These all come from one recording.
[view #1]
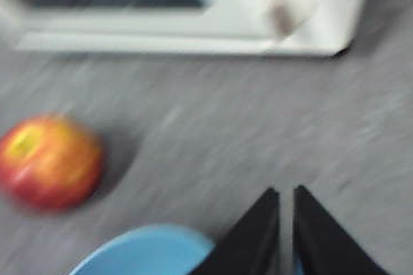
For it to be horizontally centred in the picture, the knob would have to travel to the left.
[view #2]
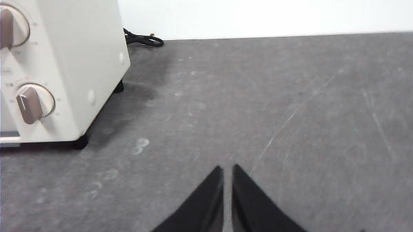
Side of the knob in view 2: left.
